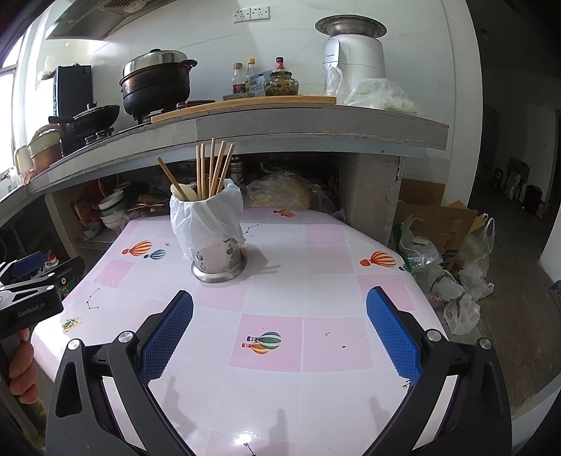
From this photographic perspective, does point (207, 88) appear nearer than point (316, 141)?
No

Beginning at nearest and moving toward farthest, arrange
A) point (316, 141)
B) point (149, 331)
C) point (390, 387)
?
point (149, 331)
point (390, 387)
point (316, 141)

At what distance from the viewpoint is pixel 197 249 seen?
340mm

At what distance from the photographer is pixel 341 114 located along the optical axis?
0.390 metres

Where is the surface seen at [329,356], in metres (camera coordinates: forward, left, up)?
(0.256, -0.071, -0.171)

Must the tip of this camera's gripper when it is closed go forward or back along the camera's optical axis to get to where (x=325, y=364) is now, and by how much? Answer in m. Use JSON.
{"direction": "forward", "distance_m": 0.117}

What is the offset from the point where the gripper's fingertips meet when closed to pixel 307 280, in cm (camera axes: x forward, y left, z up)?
(26.0, -5.3, -5.3)

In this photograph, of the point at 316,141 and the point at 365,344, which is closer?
the point at 365,344

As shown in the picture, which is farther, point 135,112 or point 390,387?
point 135,112

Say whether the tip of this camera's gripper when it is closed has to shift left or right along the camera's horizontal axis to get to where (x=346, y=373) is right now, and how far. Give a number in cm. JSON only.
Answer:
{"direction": "right", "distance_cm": 8.8}

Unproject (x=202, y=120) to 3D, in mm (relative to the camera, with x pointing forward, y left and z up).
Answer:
(411, 167, 246)

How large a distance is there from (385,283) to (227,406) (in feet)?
1.093

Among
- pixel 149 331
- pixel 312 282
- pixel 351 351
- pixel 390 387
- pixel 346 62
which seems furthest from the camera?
pixel 346 62

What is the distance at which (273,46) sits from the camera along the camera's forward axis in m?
0.707

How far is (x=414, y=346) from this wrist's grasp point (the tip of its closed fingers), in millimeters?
85

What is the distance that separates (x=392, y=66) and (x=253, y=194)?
91.4cm

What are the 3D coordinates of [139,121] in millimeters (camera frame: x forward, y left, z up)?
(572, 491, 391)

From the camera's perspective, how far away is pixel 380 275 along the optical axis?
38.1 cm

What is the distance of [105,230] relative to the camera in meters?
0.803

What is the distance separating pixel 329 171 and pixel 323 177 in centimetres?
4.2

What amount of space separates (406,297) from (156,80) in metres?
0.898

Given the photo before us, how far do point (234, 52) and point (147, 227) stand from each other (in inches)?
33.57

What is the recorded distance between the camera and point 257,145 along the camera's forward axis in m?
0.477

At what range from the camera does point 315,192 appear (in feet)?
2.376

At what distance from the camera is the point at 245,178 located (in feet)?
2.969

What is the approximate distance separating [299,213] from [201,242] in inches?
13.36

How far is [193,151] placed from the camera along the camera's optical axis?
1.598ft
